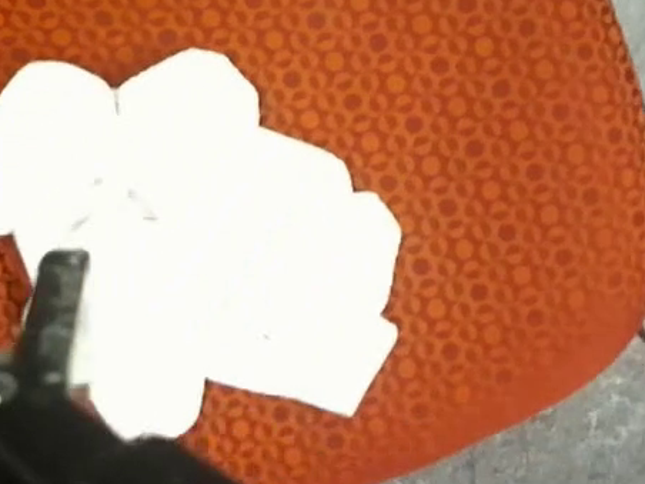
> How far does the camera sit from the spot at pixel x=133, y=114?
Looks like 63.6cm.
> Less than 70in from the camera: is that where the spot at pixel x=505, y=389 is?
yes
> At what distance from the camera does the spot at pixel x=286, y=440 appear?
About 73.0cm from the camera.
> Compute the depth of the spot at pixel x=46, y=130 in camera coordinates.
63.1cm from the camera.
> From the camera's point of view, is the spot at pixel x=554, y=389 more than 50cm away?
yes
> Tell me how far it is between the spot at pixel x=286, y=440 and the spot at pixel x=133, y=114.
roughly 25.0cm
